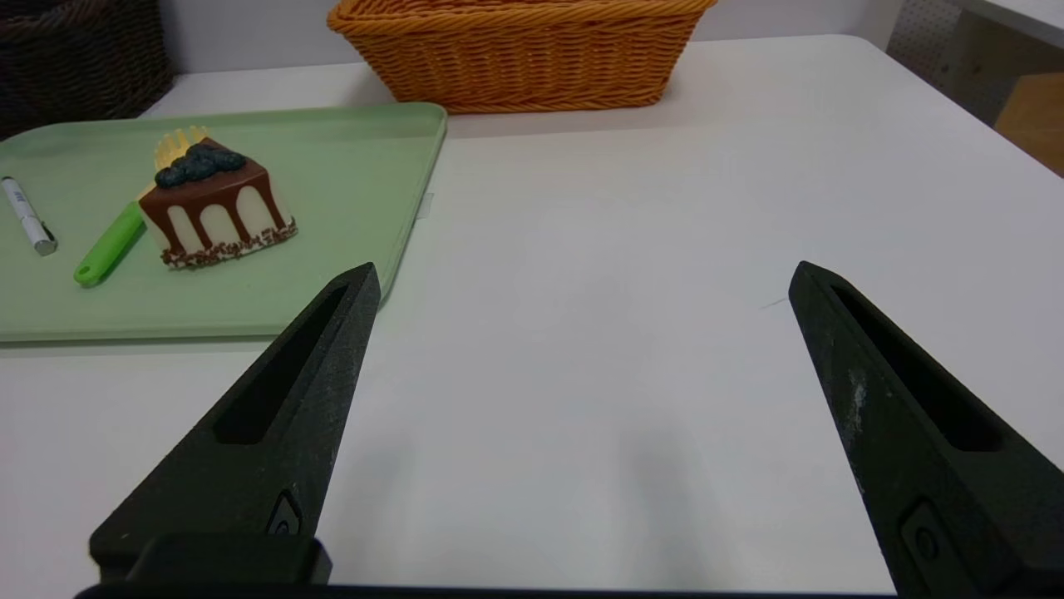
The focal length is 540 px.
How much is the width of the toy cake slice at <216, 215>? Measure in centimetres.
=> 6.9
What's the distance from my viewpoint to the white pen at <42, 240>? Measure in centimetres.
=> 32.8
